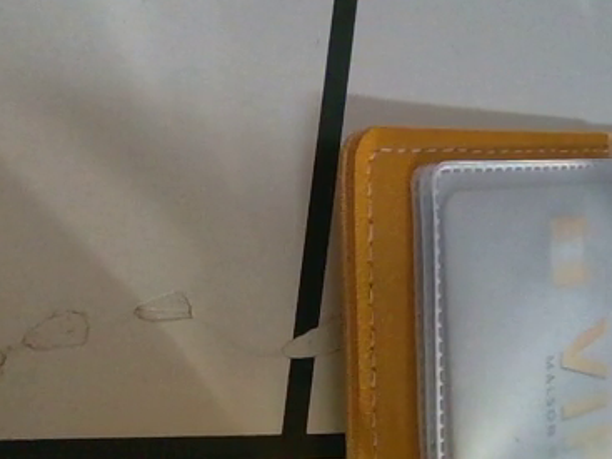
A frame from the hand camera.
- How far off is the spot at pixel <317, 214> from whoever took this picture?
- 0.096 m
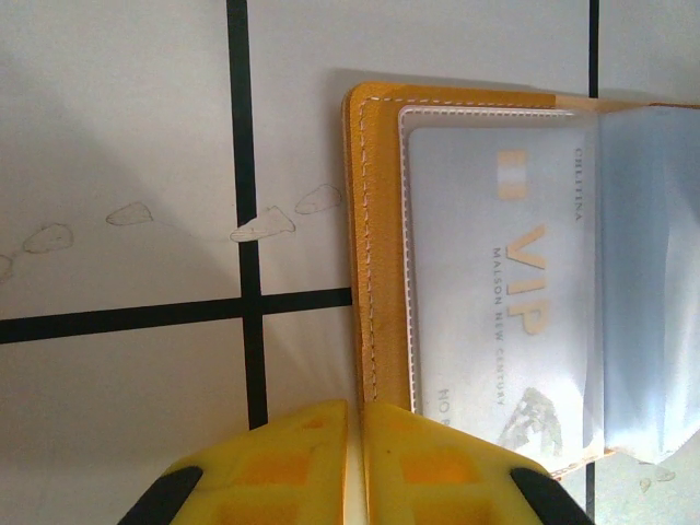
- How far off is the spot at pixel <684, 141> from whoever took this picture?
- 0.122 m
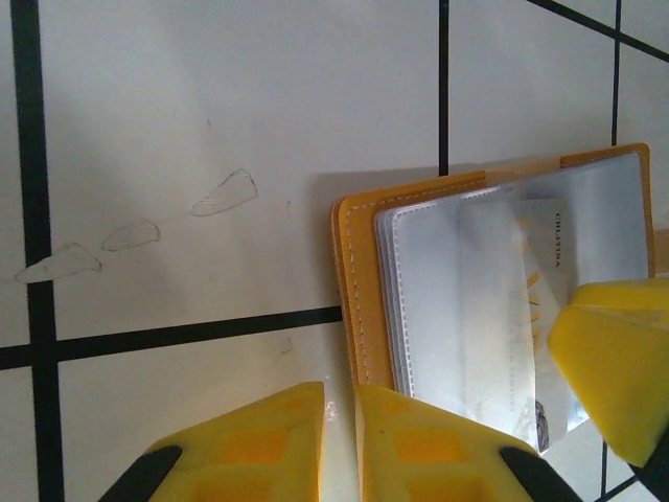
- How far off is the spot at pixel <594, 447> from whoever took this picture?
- 0.176 m
